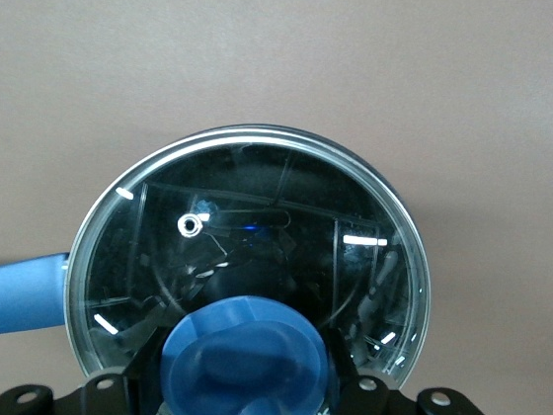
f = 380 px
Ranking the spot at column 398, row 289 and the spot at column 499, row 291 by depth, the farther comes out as the spot at column 499, row 291.
